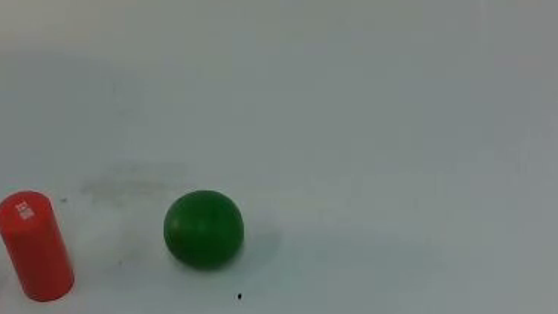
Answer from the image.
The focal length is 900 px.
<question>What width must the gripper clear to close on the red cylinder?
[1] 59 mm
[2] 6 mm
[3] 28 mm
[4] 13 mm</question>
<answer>3</answer>
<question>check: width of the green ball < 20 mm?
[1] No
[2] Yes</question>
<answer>1</answer>
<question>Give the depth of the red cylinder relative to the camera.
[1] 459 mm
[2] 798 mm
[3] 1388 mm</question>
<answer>1</answer>
